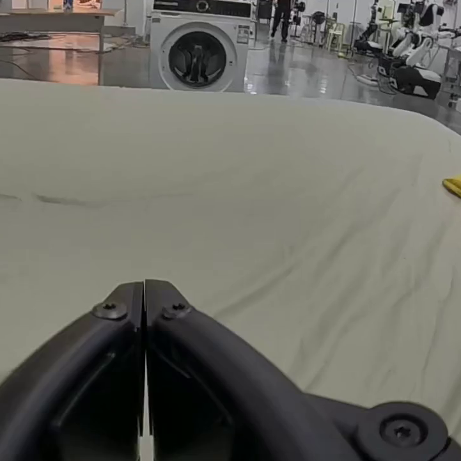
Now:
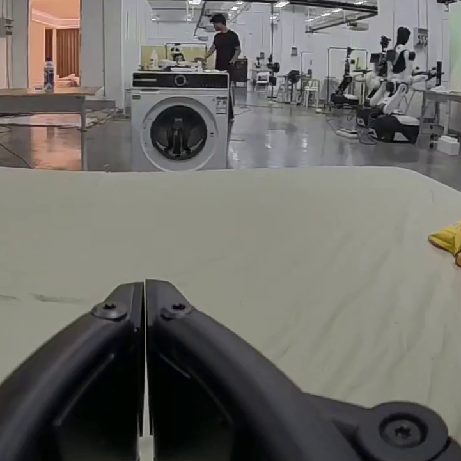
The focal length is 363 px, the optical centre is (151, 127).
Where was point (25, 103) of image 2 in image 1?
[43, 22]
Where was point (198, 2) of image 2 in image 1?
out of view
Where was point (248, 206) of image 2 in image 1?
[262, 128]
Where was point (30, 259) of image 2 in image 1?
[36, 163]
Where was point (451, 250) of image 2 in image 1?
out of view
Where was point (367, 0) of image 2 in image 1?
out of view
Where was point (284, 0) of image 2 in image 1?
out of view
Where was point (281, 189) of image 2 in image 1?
[297, 116]
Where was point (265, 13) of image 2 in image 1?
out of view
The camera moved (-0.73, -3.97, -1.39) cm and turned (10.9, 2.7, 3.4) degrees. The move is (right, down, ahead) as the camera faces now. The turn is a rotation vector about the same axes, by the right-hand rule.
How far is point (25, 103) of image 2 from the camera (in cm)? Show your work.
Match in image 1: (43, 22)
Lens distortion: too large to triangulate
Estimated depth ≈ 201.9 cm
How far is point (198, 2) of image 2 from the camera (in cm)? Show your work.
Match in image 1: out of view, so can't triangulate
Estimated depth ≈ 801.2 cm
